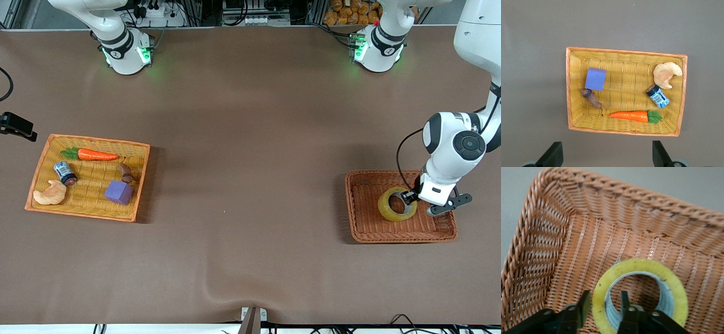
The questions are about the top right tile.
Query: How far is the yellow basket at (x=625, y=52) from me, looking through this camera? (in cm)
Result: 48.9 cm
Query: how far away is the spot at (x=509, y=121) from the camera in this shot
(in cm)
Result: 60.7 cm
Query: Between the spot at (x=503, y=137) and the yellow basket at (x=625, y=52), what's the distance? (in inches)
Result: 23.0 in
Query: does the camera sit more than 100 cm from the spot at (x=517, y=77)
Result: No
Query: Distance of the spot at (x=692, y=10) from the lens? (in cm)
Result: 52.6 cm
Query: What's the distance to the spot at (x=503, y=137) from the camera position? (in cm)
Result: 61.6 cm
